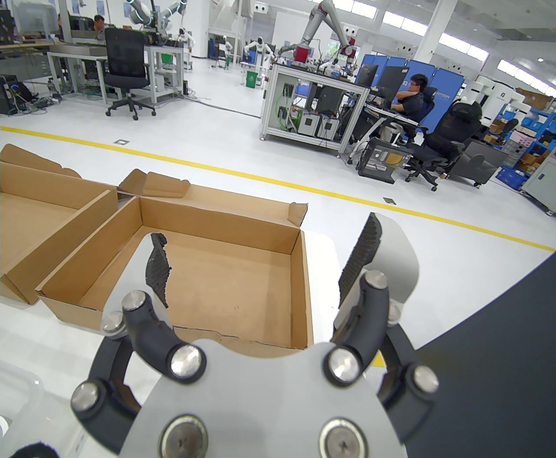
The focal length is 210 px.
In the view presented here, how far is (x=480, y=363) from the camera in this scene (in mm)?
522

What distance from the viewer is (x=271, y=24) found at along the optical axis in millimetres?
5311

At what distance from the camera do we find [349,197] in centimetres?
203.8

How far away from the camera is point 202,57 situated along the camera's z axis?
5.886m

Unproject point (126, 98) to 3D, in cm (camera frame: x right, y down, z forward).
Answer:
(-188.1, -165.1, 270.1)

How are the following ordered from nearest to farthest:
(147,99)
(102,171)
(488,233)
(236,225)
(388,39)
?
(236,225), (102,171), (488,233), (147,99), (388,39)

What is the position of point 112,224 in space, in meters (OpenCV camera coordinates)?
(-0.249, 0.006, 0.331)

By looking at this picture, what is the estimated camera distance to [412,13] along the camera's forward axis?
15.109ft

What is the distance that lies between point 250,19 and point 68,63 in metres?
4.748

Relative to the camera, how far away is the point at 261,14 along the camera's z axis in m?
5.219

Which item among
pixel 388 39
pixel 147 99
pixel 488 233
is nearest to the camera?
pixel 488 233

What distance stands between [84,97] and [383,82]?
409.7 cm

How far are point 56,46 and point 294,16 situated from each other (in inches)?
210.61

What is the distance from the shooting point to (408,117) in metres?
2.510

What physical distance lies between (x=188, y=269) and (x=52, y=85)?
480.3 cm

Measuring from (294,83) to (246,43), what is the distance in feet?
15.666

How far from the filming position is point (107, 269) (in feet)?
1.070

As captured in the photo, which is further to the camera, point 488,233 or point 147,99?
point 147,99

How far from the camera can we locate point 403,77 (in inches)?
80.81

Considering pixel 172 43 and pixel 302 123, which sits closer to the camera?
pixel 302 123

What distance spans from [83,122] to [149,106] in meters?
0.787

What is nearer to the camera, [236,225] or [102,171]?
[236,225]

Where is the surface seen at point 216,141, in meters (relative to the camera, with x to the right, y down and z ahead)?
(-0.611, -0.937, 2.440)
